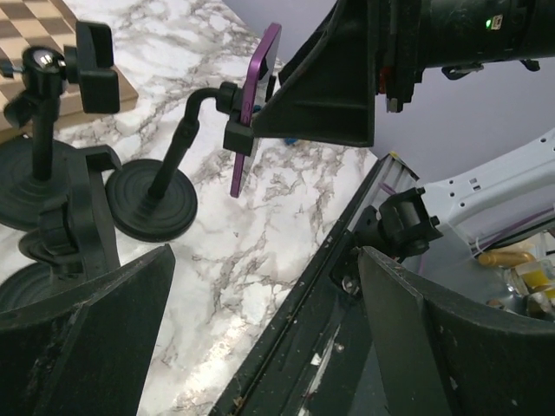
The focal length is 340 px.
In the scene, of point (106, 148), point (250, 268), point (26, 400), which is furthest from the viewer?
point (250, 268)

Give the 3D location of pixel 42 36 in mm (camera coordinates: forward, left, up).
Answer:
(422, 298, 220)

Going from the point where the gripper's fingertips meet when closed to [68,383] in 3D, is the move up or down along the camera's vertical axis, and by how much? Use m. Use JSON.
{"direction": "down", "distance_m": 0.020}

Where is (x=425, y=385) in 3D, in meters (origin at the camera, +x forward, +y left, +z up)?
(0.083, -0.036, -0.043)

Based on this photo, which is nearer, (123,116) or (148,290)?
(148,290)

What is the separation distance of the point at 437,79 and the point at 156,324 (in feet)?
2.317

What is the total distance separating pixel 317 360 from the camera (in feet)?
1.448

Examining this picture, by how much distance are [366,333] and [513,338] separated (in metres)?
0.487

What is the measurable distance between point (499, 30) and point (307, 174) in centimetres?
43.1

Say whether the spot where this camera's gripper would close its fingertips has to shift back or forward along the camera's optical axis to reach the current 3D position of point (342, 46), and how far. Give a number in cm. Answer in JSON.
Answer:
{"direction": "forward", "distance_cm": 2.7}

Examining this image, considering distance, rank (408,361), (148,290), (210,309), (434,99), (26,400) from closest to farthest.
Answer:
(26,400)
(408,361)
(148,290)
(210,309)
(434,99)

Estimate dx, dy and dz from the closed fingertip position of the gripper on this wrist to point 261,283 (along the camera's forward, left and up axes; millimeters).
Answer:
(303, 18, -77)

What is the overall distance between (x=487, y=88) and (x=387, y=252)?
0.383 metres

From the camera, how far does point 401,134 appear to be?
2.485 ft

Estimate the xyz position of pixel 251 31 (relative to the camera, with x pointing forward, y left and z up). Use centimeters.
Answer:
(73.1, 6.1, 39.1)

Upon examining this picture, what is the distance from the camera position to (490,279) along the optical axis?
756 mm

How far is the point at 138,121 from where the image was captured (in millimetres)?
470

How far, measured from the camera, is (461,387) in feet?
0.219

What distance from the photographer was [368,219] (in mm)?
627

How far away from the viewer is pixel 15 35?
40.3cm

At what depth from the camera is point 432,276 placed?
25.62 inches

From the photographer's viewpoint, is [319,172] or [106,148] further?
[319,172]

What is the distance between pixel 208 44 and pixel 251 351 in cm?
54.0

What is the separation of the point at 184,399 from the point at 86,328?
1.014 feet

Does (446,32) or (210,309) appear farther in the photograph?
(210,309)

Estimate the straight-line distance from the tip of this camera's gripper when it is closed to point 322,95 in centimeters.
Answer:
10.5

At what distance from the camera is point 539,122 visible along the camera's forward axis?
0.618 m
